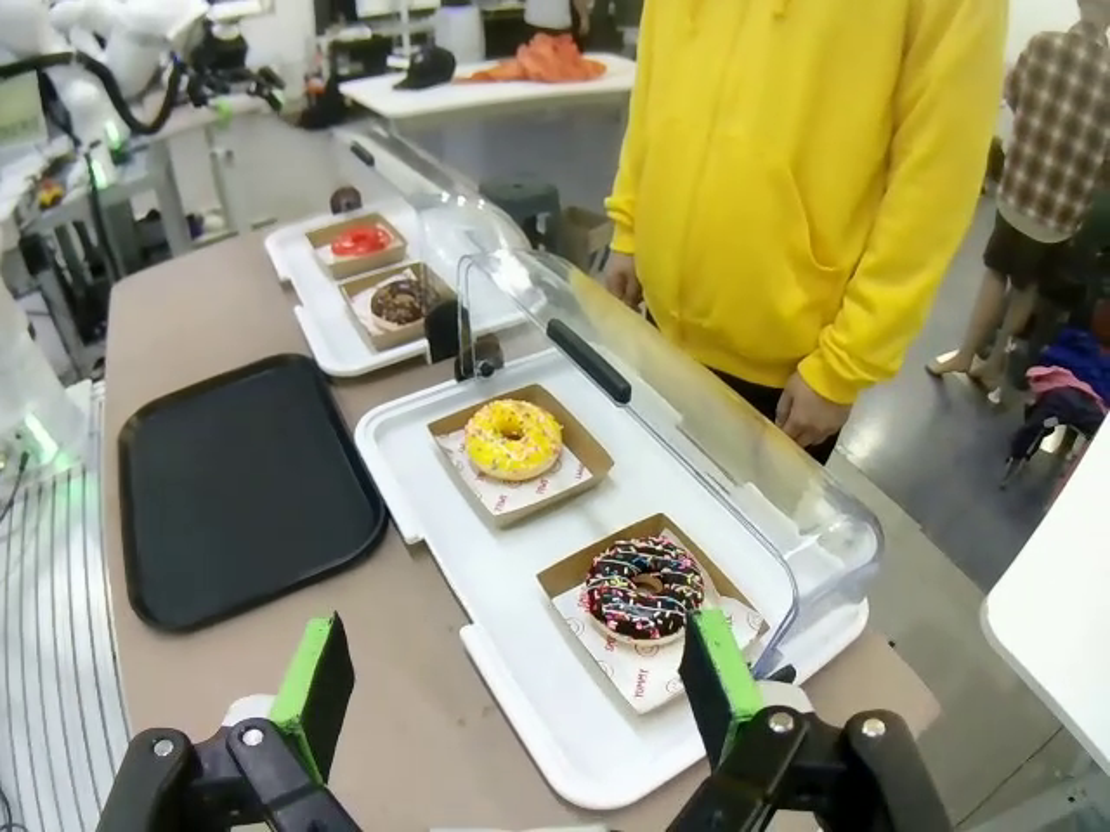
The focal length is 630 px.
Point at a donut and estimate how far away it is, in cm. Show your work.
Pixel: (514, 441)
Edges: (465, 440), (561, 440)
Size in the image = 561 - 465 = 96 px
True size: about 9.1 cm
Depth = focal length * true size / size in the image = 630 * 9.1 / 96 = 59.7 cm
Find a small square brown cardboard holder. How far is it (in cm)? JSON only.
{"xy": [580, 442], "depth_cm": 60.6}
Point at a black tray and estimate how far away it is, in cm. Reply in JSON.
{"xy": [248, 494], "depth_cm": 57.6}
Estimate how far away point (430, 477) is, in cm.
59.4
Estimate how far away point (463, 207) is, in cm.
64.2
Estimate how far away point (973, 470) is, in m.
1.807
